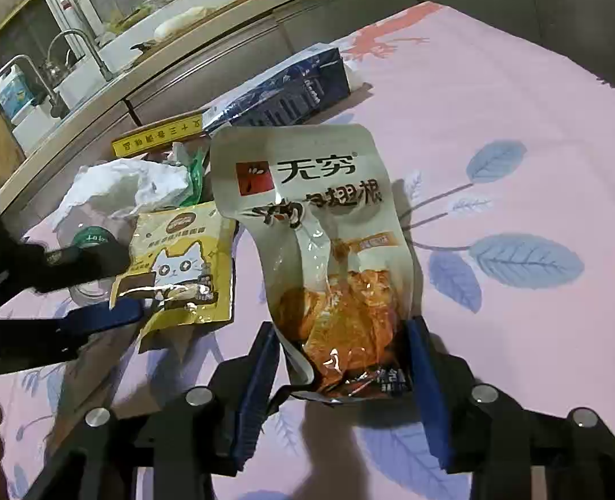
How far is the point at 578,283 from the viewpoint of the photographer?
0.333 ft

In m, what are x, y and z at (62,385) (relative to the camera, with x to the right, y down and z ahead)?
(-0.197, 0.106, 0.212)

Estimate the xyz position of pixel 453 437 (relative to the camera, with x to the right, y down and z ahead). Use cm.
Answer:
(3.1, 4.1, 6.3)

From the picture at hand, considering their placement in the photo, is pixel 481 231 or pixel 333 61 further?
pixel 333 61

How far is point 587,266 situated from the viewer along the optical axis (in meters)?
0.102

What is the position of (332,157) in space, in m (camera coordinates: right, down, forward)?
(0.010, -0.038, 0.140)

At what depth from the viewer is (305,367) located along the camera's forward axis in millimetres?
104

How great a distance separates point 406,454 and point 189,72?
78.9 cm

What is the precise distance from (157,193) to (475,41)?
30.7 centimetres

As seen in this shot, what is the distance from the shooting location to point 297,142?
0.458 ft

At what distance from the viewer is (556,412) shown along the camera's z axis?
3.21 inches

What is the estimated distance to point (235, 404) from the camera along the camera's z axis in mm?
78

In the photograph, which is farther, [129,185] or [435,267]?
[129,185]

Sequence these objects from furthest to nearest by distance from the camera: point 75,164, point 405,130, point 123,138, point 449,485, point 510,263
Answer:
point 75,164 → point 123,138 → point 405,130 → point 510,263 → point 449,485

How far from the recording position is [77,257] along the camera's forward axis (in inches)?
5.36

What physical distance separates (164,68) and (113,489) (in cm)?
78.5

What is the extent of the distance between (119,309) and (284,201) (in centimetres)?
12.9

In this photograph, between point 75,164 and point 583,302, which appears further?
point 75,164

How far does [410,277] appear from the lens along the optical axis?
0.416ft

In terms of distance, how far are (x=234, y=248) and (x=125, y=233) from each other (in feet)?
0.310

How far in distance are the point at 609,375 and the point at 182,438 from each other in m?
0.126

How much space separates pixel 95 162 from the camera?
700 mm

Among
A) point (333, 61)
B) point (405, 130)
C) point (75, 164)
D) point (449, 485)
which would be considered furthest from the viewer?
point (75, 164)
